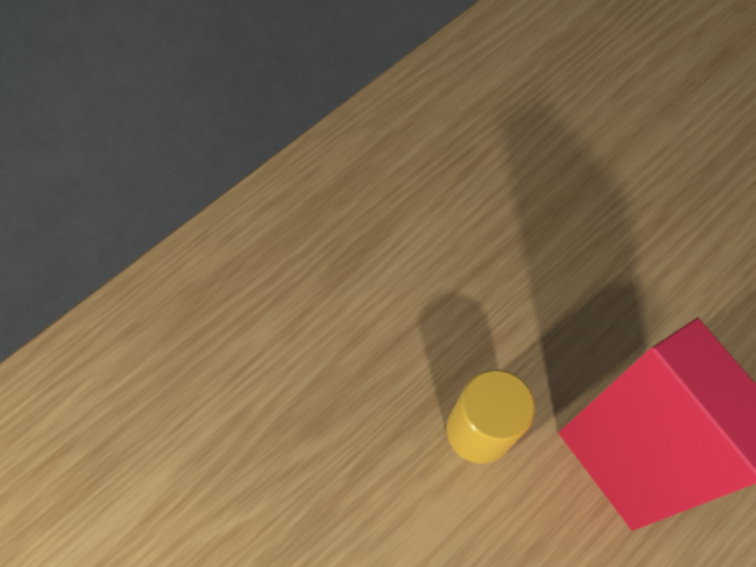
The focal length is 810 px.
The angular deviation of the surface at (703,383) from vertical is 90 degrees.
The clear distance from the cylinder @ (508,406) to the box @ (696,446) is 2.3 cm.
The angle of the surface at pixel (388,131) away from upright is 90 degrees.
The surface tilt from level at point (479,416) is 0 degrees.
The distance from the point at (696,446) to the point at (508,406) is 8.4 cm.
